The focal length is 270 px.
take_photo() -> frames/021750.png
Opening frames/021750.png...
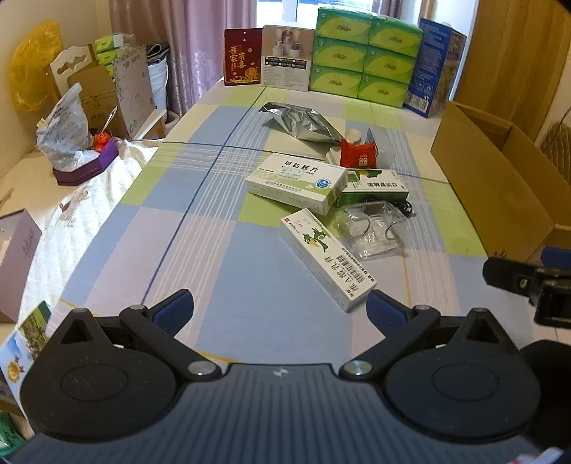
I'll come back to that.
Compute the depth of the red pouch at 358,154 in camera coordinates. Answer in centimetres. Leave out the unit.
37.7
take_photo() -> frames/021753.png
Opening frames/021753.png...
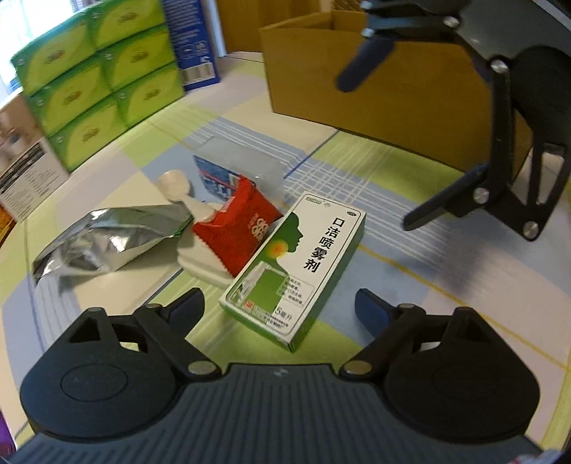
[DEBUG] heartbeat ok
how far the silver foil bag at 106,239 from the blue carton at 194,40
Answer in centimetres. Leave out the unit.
41.5
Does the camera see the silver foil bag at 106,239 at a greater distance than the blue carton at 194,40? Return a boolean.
False
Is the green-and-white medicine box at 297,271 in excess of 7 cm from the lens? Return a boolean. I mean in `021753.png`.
True
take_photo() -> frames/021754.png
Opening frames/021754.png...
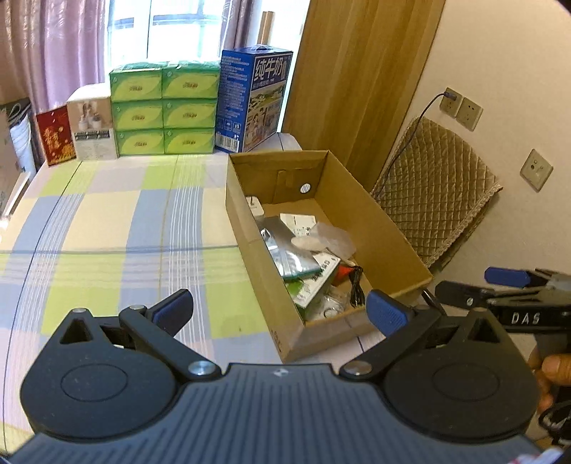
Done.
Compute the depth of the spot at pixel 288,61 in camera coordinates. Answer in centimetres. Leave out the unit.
65.8
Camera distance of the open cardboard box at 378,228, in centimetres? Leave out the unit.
43.3
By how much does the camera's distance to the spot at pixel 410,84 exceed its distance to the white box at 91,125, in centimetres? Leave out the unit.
30.6
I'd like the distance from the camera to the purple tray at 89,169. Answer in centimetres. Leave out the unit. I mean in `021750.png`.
79.4
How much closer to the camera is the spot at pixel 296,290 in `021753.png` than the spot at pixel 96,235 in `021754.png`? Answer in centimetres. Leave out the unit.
26.8
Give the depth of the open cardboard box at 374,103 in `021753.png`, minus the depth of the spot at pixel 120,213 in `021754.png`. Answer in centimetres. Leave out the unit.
-21.8
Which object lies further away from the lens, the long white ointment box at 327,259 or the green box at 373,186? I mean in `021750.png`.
green box
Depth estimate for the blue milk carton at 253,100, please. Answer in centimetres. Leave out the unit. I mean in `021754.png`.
60.7
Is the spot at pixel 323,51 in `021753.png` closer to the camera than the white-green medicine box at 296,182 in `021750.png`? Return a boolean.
True
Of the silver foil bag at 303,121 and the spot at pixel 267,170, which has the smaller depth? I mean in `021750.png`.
spot at pixel 267,170
